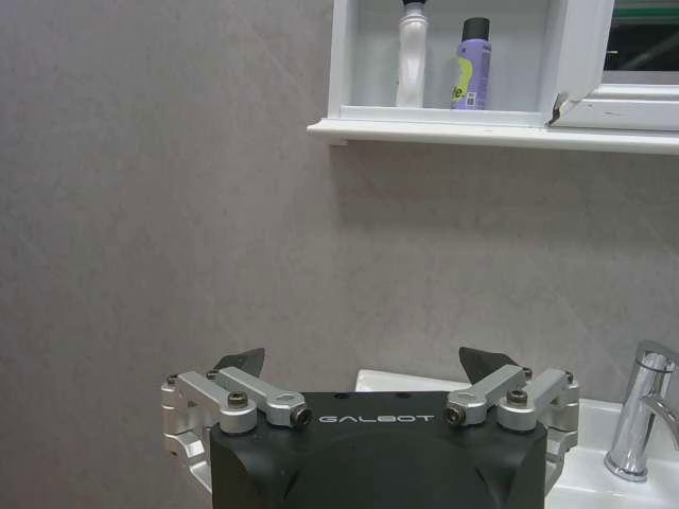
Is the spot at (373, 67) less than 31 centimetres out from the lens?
nope
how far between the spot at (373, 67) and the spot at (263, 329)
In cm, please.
about 46 centimetres
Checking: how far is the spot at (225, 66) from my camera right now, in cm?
about 66 centimetres
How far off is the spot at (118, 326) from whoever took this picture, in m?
about 0.77 metres
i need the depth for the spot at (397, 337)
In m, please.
about 0.68 metres
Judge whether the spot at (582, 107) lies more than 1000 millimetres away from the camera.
nope
